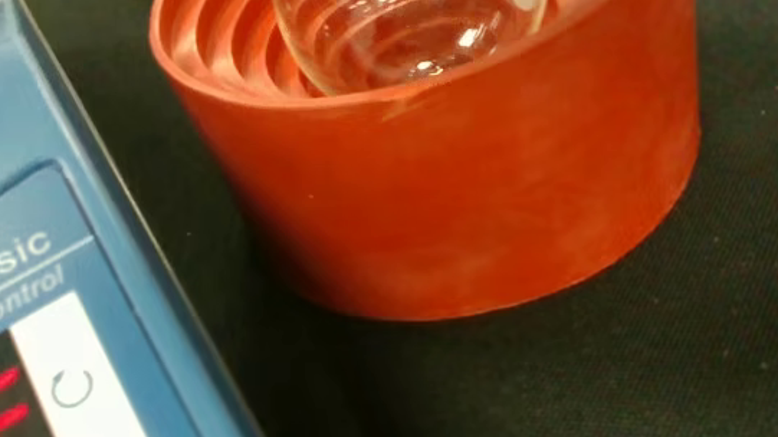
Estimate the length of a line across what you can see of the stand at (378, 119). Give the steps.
Physical size: about 8.6 cm
Edge pixels: (201, 134), (698, 94)
Size in pixels = sqrt((698 - 201)^2 + (134 - 94)^2) = 499 px
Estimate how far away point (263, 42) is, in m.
0.169
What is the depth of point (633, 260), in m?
0.149
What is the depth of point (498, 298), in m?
0.148
